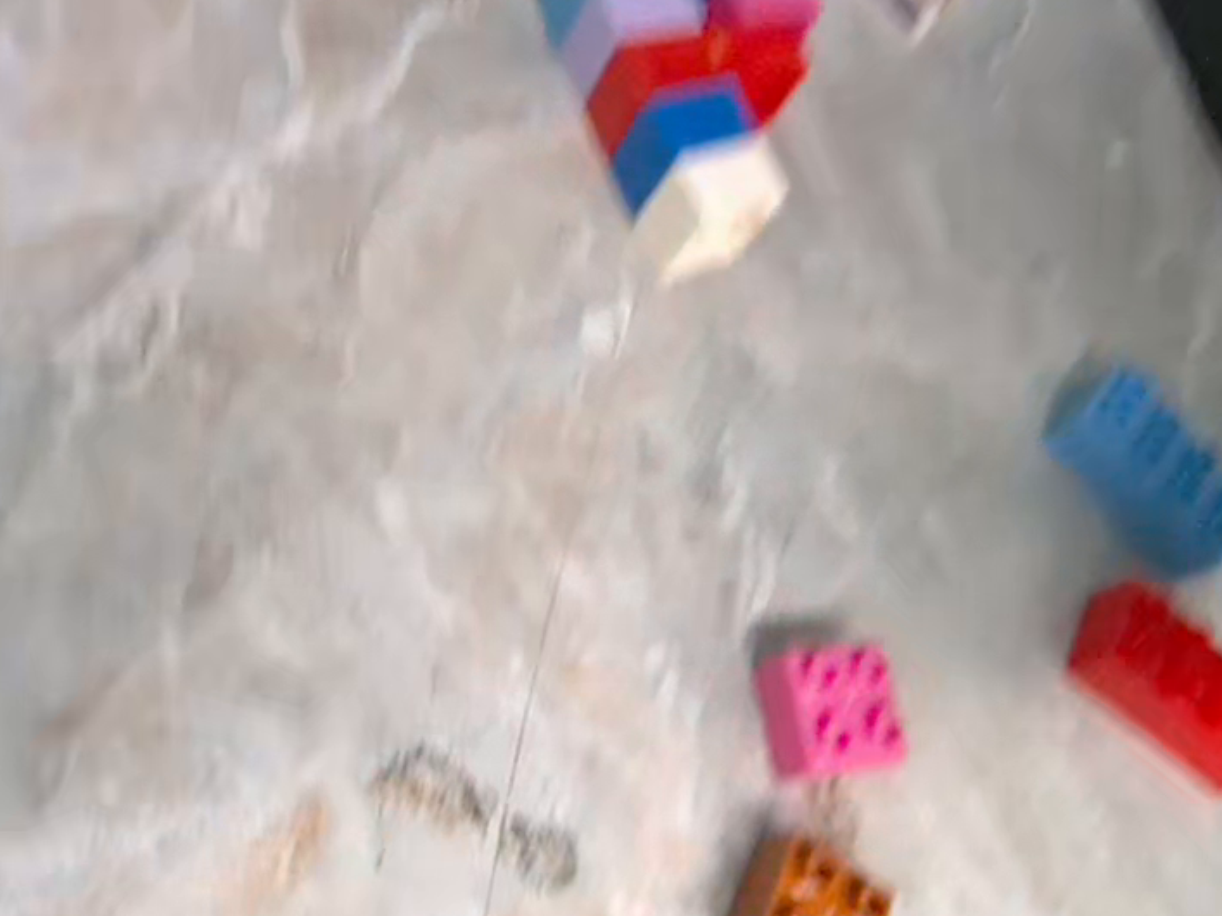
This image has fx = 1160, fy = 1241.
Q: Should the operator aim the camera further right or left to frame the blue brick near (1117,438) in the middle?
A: right
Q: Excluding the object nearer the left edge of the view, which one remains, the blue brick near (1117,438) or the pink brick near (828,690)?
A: the blue brick
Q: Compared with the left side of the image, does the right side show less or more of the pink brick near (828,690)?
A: more
